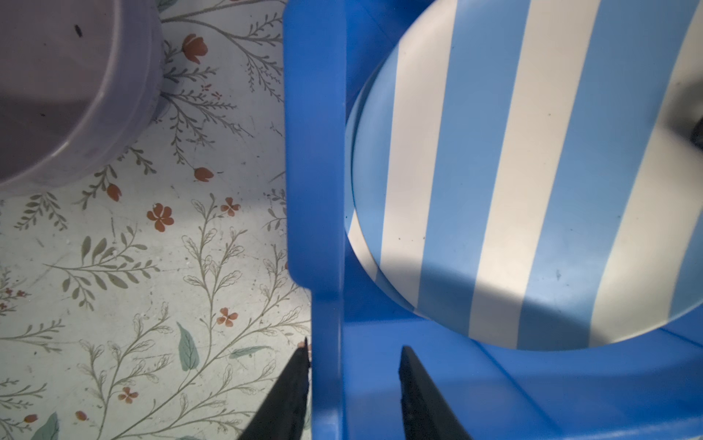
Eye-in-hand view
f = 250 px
### From the spot at column 497, row 360, how far is the spot at column 321, row 294? [cm] Number only.
13

### How far would I have to move to get from the spot at column 472, row 72 to the spot at column 441, row 98 in a straight line? [cm] Number only.
2

### farther from camera: the spot at column 321, row 294 than the spot at column 494, row 233?
No.

### The spot at column 497, row 360 is it farther from camera than the spot at column 267, row 293?
No.

### how about the spot at column 489, row 118, is it farther than 5.8 cm from the camera
Yes.

